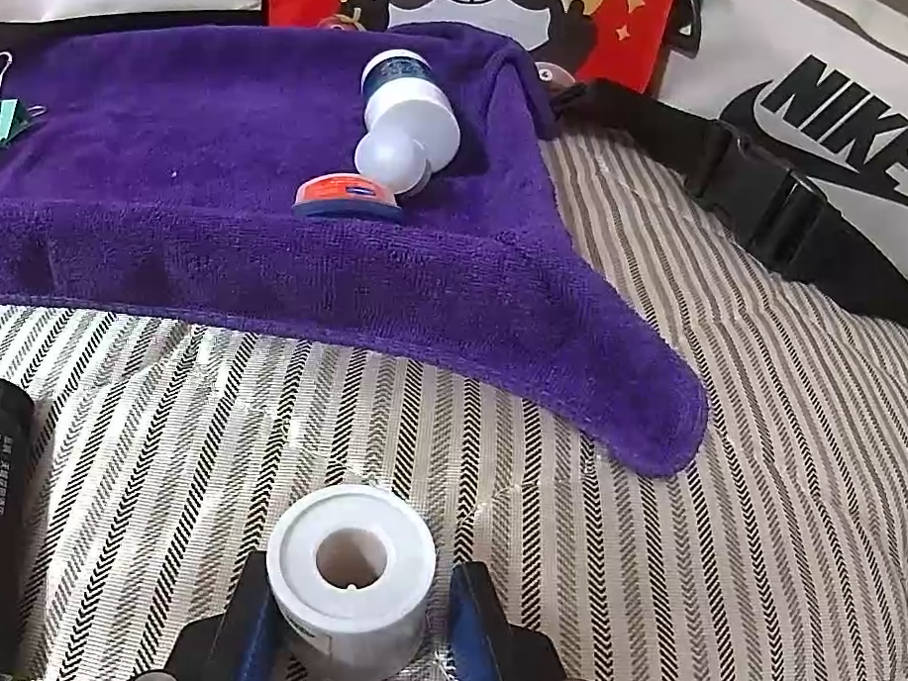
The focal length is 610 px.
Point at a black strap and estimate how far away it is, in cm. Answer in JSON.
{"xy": [768, 206], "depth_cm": 21.6}
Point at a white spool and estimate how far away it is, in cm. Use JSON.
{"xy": [351, 559], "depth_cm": 10.7}
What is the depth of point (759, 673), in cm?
11.3
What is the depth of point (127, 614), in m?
0.118
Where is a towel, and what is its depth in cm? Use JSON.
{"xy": [168, 152], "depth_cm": 24.0}
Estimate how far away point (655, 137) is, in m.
0.275
